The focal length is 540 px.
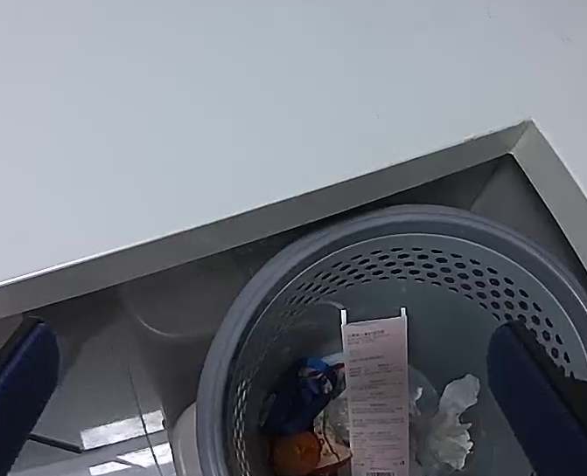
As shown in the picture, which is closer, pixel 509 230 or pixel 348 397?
pixel 509 230

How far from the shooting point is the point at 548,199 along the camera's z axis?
314mm

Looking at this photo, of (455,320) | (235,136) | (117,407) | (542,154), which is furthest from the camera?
(117,407)

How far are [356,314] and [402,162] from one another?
0.202 meters

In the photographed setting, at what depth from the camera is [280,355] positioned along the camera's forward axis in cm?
43.2

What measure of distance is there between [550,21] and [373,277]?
9.47 inches

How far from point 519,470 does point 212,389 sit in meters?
0.265

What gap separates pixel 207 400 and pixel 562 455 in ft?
0.753

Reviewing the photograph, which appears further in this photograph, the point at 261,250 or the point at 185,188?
the point at 261,250

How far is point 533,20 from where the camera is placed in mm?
350

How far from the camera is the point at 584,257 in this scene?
0.973 feet

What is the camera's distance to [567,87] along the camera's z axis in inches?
12.57

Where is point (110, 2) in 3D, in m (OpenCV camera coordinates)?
(-0.124, -0.158, 0.323)

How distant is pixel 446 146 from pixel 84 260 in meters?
0.200

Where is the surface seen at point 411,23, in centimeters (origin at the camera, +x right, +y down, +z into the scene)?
(8.0, -14.2, 33.2)

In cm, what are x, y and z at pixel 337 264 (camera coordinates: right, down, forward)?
(2.9, 1.8, 36.2)

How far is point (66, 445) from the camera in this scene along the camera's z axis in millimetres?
906

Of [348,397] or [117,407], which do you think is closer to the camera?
[348,397]

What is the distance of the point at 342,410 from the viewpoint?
47.9cm

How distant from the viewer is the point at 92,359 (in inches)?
38.49

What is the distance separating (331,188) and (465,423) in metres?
0.306

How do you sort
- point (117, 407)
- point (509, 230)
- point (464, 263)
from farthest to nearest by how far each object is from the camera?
1. point (117, 407)
2. point (464, 263)
3. point (509, 230)

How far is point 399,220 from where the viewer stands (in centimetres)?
33.6
